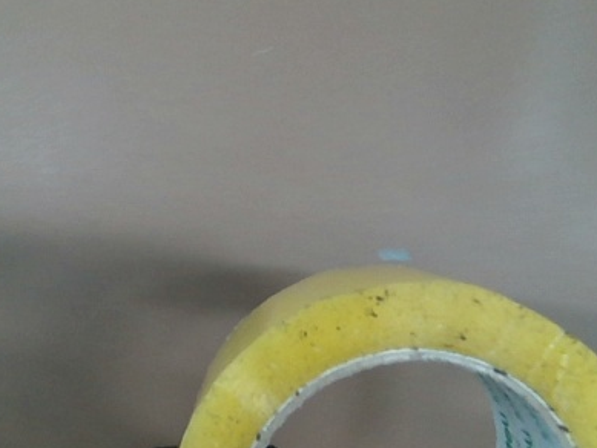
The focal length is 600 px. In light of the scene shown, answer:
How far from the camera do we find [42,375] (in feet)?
0.885

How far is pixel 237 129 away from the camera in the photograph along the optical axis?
267 millimetres

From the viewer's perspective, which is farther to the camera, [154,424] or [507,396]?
[154,424]

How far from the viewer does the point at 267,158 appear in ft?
0.876

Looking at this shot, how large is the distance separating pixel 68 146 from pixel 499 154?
0.192 m

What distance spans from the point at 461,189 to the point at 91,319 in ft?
0.581

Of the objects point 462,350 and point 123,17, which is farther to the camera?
point 123,17

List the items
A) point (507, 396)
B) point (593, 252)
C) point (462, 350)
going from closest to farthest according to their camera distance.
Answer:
point (462, 350), point (507, 396), point (593, 252)

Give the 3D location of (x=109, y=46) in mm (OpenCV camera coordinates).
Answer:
(-85, -80, 267)

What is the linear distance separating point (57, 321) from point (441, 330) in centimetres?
20.2

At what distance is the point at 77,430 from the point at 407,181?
0.192 metres

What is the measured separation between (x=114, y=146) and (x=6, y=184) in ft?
0.180

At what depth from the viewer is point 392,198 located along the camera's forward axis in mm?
266

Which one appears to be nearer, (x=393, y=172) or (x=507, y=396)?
(x=507, y=396)

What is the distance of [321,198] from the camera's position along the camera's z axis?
0.266 metres

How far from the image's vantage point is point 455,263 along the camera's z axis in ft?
0.868

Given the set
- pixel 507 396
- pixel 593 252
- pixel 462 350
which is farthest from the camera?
pixel 593 252

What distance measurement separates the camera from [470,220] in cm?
26.5

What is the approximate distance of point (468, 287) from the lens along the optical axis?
129 millimetres

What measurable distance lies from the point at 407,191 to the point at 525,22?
87 mm

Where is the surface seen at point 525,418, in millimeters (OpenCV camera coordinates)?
(57, 49, 150)

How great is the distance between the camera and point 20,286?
26.9cm

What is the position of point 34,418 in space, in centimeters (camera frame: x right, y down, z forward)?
(-12.7, 9.3, 27.0)
